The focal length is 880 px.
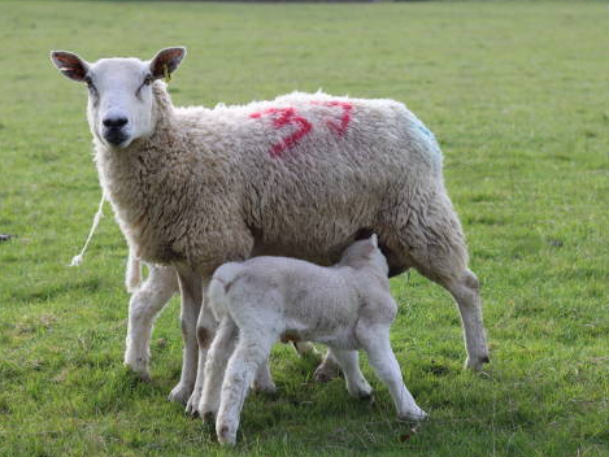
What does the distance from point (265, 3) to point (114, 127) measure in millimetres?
48544

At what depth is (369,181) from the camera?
17.1ft

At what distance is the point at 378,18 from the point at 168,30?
39.1ft

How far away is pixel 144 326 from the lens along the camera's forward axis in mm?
5365

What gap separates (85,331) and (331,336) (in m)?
2.16

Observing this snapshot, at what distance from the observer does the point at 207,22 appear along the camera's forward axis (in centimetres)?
3476

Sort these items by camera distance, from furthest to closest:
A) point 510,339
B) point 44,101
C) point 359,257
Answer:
1. point 44,101
2. point 510,339
3. point 359,257

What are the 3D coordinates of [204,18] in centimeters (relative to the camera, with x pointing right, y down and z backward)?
(-417, -874, -3654)

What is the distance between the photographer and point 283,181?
5.03m

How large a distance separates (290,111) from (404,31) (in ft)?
92.2

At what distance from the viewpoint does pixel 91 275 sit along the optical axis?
716cm

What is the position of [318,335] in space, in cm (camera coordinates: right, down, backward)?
(7, 55, -449)

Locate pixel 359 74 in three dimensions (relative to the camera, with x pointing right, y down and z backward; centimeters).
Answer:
(122, -344, -1966)

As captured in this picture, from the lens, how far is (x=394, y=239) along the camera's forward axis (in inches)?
209

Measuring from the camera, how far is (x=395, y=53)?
24637 millimetres

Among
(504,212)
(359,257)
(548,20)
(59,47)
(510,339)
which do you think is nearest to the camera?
(359,257)

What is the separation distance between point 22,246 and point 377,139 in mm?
4108

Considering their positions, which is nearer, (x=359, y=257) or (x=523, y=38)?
(x=359, y=257)

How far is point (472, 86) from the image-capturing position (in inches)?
718

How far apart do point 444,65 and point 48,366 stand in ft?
59.4

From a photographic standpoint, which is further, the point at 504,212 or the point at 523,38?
the point at 523,38

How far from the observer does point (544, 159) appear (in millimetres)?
11255

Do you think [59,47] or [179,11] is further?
[179,11]
